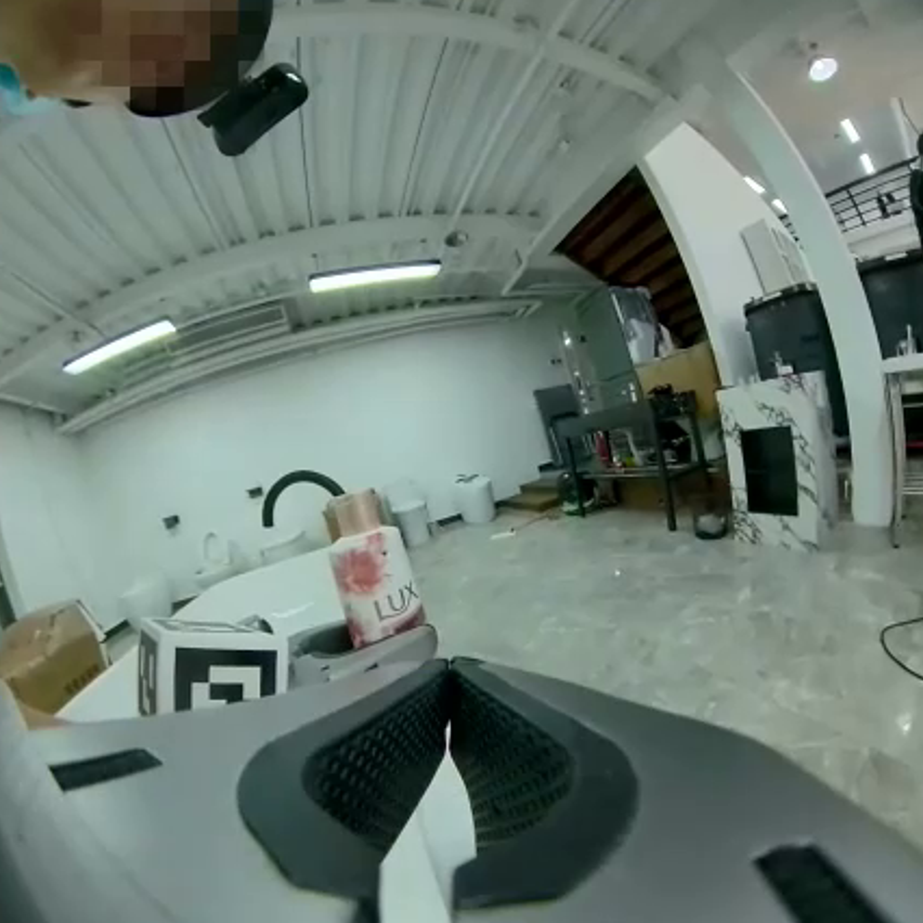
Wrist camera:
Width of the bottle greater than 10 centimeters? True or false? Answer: false
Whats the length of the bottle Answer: 10.8 centimeters
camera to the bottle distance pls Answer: 22.3 centimeters
